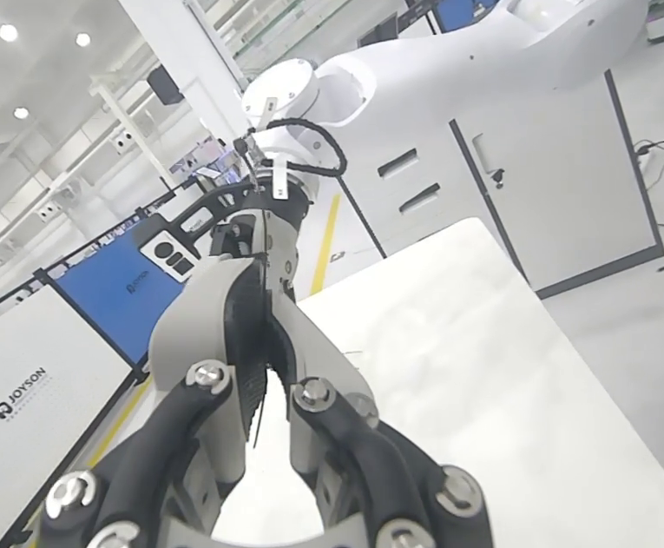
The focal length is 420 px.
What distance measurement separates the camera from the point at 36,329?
6.628ft

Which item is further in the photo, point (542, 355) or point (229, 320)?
point (542, 355)

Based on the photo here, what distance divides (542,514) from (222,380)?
305 millimetres

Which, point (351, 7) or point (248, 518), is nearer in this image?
point (248, 518)

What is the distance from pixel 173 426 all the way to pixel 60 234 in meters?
5.809

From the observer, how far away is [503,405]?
0.386 meters

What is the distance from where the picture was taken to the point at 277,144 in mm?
330

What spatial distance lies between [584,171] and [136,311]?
2.735 metres

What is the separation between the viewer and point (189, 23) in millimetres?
3703

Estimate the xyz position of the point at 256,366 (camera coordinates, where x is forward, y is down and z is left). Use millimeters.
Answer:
(117, 29, 23)

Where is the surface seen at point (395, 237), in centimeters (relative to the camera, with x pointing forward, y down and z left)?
(137.5, -12.0, -20.4)

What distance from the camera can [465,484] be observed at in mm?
77

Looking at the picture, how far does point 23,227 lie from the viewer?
14.845 feet

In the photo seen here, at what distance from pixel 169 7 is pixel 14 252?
3.601m

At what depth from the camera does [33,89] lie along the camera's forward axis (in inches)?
163.25

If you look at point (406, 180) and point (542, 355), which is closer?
point (542, 355)

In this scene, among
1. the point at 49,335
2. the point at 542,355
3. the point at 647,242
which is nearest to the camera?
the point at 542,355

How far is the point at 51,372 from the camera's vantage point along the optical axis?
200.6 cm

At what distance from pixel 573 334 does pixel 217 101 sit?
3990 millimetres

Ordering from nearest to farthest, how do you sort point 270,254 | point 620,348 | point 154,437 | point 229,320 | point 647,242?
point 154,437 < point 229,320 < point 270,254 < point 620,348 < point 647,242

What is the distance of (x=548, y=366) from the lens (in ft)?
1.302

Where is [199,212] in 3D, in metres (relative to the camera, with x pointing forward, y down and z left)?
(0.374, -0.061, 0.132)

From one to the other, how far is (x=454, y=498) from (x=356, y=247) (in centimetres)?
259.7
